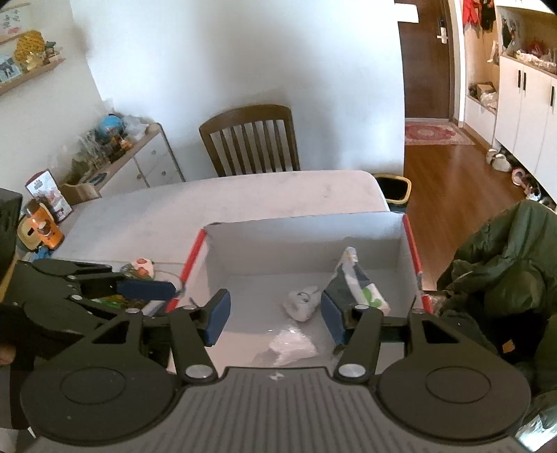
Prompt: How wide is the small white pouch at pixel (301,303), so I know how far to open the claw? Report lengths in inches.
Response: 1.7 in

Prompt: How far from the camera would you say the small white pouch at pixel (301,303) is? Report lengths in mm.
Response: 325 mm

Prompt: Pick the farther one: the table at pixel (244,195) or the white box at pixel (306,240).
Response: the table

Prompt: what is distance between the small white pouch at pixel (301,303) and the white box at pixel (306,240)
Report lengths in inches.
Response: 3.3 in

